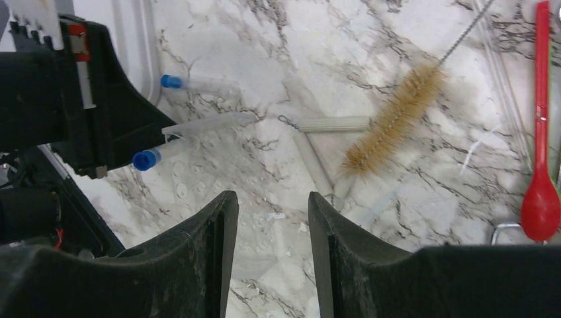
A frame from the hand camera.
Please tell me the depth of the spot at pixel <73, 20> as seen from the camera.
0.168 metres
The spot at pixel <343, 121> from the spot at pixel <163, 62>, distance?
0.197 metres
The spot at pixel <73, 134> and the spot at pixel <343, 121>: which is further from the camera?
the spot at pixel <343, 121>
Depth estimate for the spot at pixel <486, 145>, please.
0.191 metres
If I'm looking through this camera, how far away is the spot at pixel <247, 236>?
0.265 metres
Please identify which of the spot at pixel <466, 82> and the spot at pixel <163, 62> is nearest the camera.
the spot at pixel <466, 82>
